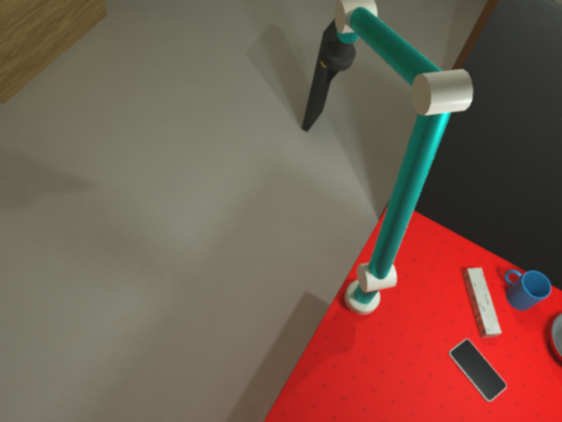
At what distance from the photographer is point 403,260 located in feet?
5.370

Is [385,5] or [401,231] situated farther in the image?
[385,5]

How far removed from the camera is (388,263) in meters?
1.323

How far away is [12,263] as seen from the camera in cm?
218.9

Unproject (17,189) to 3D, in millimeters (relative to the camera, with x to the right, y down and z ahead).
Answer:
(-1126, -92, 2351)

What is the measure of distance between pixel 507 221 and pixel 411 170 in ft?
3.683

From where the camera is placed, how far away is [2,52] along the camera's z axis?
2.389 m

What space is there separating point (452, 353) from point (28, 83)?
2.254m

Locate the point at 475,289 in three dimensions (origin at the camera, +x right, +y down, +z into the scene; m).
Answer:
(0.556, 0.225, 1.576)

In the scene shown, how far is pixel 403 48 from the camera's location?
105.9 centimetres

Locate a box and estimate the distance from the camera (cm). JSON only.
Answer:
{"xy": [481, 302], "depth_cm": 155.7}

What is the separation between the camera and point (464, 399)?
4.772 ft

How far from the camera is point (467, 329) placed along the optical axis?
155.2 centimetres

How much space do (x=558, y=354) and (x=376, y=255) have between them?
61.7cm

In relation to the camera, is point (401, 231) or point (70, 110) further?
point (70, 110)

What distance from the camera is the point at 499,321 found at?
157.5 cm

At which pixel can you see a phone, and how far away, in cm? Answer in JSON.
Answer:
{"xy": [478, 370], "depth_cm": 148.9}

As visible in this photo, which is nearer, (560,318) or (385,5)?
(560,318)

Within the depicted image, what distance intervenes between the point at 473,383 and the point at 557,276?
878 mm
